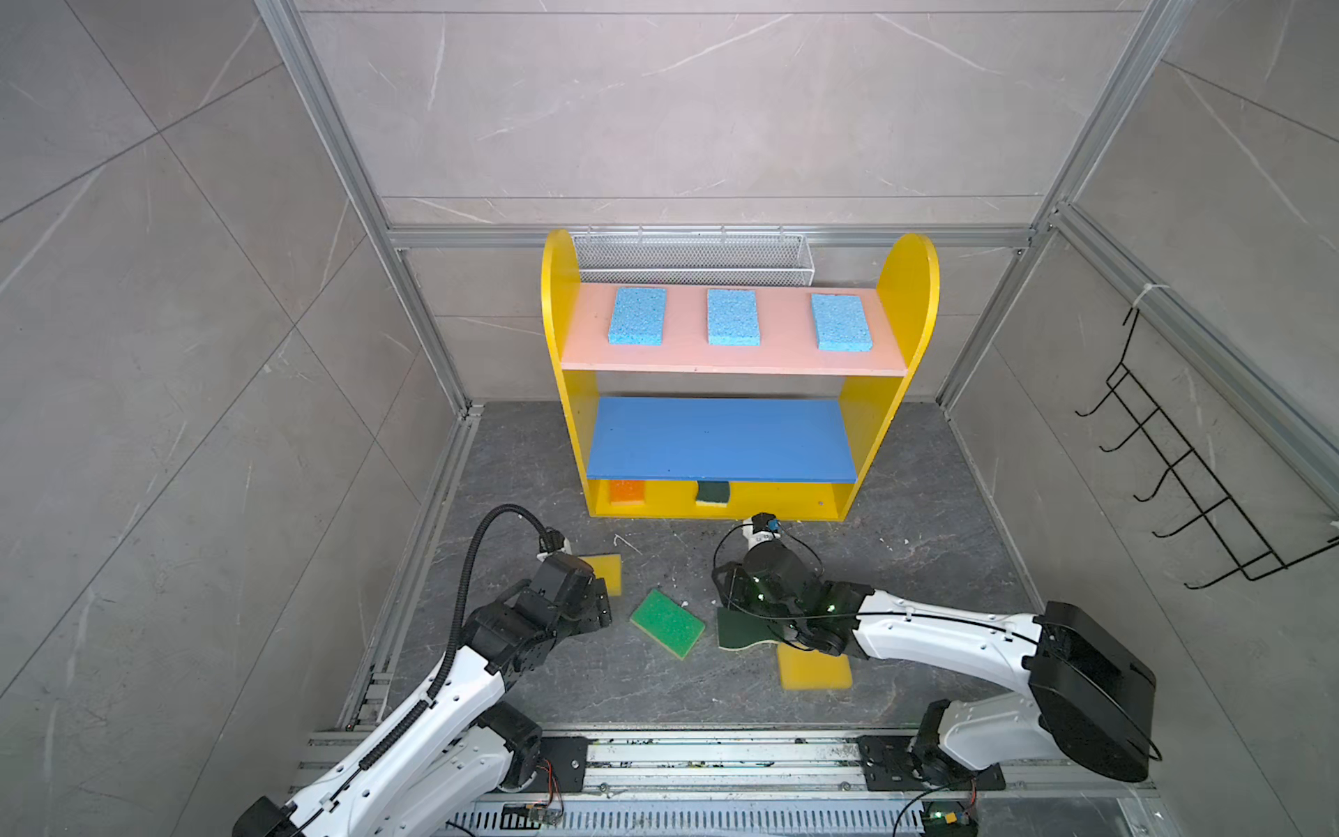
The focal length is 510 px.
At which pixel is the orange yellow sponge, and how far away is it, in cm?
(623, 491), 104.3 cm
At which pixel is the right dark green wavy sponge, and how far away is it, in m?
(708, 490), 1.029 m
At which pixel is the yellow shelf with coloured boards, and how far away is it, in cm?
(781, 396), 126.5 cm
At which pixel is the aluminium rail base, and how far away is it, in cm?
(803, 782), 74.5 cm
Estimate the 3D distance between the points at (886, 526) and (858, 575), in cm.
13.7
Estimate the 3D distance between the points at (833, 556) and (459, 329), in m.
0.896
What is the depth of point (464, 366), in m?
1.187
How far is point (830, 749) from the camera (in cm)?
77.1
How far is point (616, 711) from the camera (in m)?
0.801
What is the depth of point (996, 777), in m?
0.738
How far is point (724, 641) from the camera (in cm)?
85.4
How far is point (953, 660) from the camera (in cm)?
51.3
